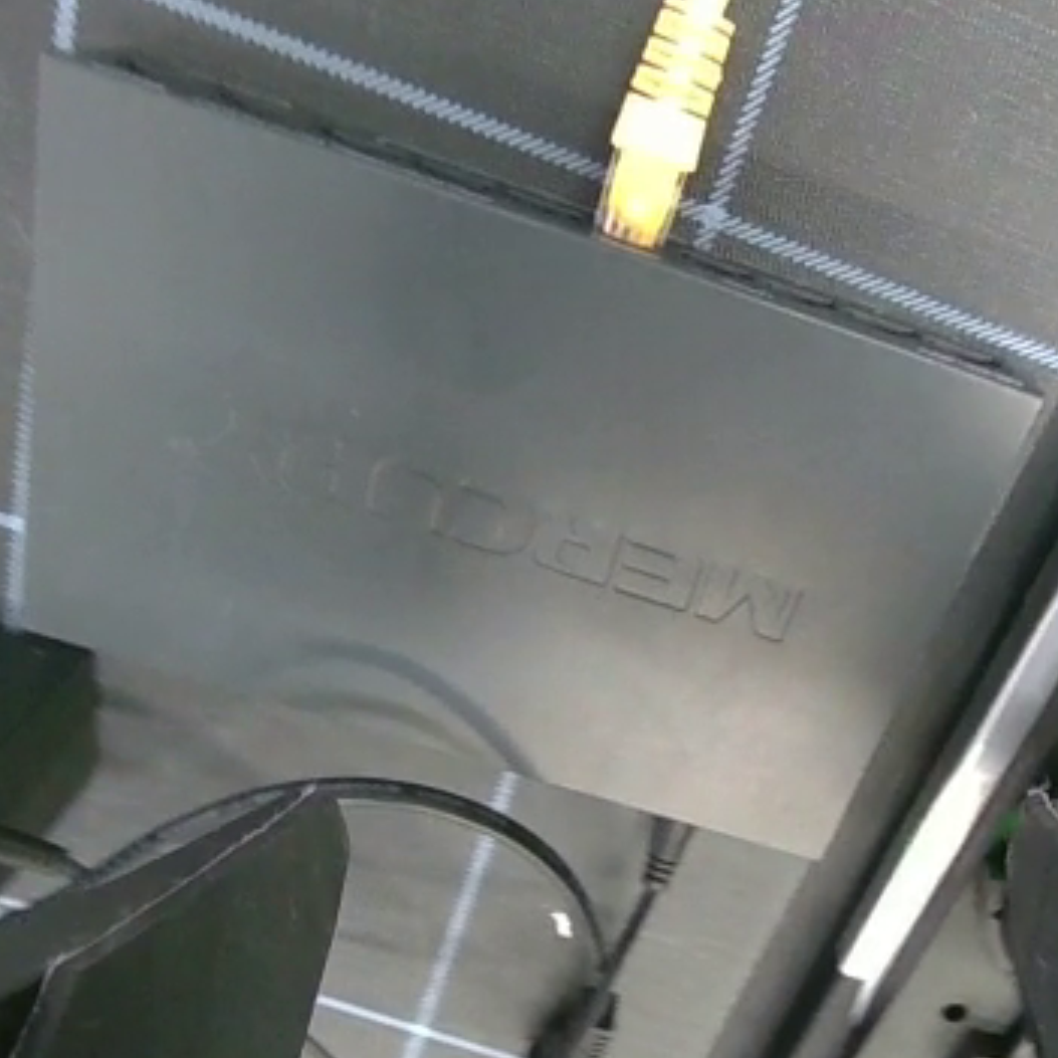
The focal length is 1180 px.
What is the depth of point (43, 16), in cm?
19.0
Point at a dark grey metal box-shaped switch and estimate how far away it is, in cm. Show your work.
Location: (381, 438)
Opposite edges: (34, 337), (929, 635)
Span in the image = √((929 - 34)² + (635 - 337)²) = 943 px
True span ≈ 15.9 cm
Distance from the camera = focal length × true span / span in the image = 1180 × 15.9 / 943 = 19.9 cm
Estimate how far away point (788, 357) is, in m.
0.186
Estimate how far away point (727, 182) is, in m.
0.197
